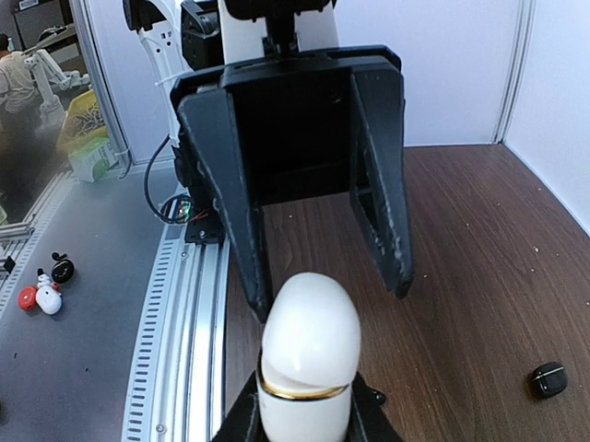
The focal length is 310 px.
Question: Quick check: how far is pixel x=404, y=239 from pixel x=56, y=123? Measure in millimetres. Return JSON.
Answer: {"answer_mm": 1387}

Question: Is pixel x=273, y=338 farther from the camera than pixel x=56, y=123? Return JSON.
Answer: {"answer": false}

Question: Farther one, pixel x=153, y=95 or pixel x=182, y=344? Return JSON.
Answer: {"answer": "pixel x=153, y=95"}

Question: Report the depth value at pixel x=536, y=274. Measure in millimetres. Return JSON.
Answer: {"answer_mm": 405}

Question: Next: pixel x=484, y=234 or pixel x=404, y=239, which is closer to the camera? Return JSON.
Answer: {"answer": "pixel x=404, y=239"}

